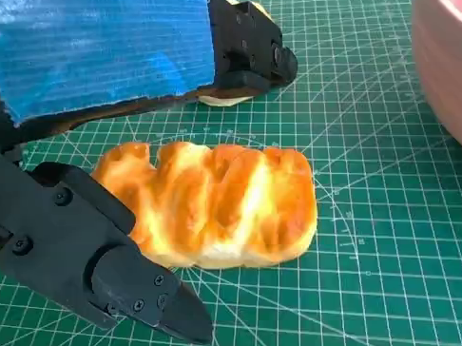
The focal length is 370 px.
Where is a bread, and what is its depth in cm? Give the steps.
Position in the image: (209, 203)
Endpoints: (205, 146), (205, 268)
Size in pixels = 268 - 146 = 122 px
Real size: about 5.9 cm
Depth = focal length * real size / size in pixels = 370 * 5.9 / 122 = 17.9 cm
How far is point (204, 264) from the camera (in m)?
0.177
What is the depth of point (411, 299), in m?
0.168
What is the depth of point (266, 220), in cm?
16.0
